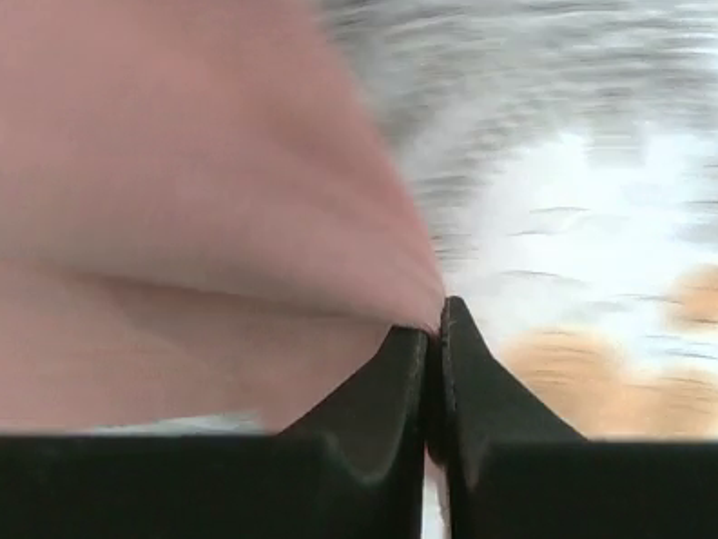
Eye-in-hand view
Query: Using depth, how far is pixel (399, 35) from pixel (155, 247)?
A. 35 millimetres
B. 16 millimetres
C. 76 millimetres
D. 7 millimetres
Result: C
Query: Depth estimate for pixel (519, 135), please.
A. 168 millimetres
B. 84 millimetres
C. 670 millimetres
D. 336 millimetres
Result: A
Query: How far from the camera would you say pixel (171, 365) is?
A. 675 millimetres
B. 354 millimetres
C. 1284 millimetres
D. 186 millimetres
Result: D
